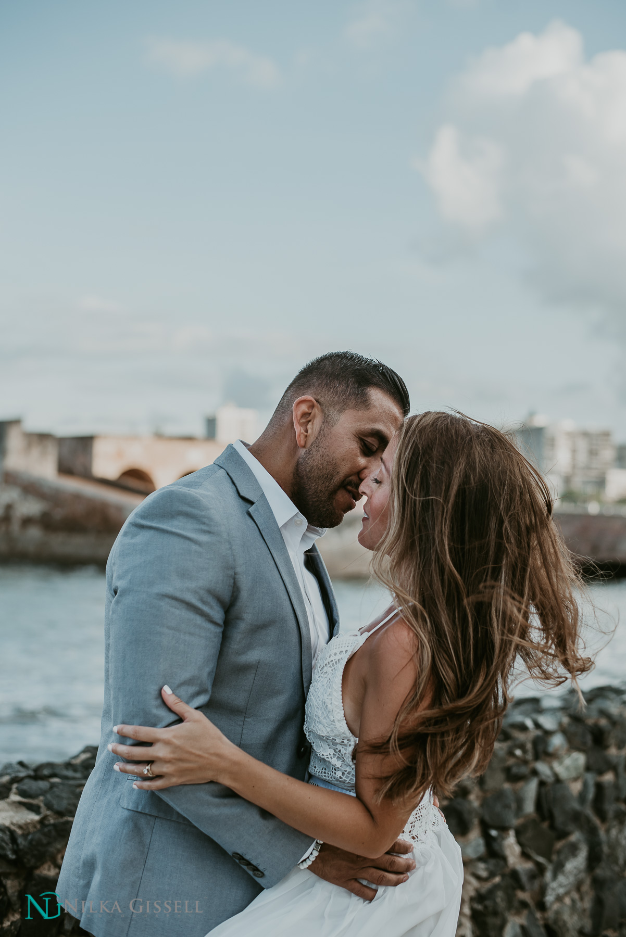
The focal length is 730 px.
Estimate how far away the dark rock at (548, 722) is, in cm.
360.4
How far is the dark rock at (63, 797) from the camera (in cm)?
238.9
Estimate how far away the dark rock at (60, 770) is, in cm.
263.3
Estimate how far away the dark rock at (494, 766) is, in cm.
321.7
